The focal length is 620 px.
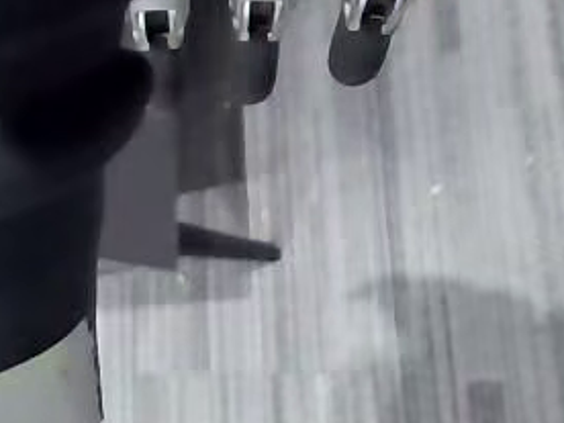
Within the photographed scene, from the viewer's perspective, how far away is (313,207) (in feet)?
2.49

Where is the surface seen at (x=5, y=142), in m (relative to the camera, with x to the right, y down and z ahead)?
(-0.025, -0.006, 0.053)

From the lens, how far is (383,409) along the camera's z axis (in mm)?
667

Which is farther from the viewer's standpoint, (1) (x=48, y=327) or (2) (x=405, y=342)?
(2) (x=405, y=342)

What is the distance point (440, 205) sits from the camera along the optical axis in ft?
2.27

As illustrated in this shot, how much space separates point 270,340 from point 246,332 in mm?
35

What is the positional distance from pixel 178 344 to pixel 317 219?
0.25 metres

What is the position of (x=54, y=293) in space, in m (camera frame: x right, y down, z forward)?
(-0.026, 0.009, 0.067)

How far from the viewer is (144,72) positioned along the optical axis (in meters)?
0.07

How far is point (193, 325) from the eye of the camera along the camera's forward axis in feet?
2.61

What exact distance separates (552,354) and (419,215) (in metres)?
0.18

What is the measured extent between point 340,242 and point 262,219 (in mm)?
109

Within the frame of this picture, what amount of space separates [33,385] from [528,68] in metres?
0.70

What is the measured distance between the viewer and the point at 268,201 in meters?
0.79

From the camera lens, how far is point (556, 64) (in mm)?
675

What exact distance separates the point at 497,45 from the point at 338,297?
0.32 metres

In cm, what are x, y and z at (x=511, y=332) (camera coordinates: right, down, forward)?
(21.6, 11.7, 63.3)

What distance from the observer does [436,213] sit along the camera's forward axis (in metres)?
0.69

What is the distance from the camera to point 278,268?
75.8cm
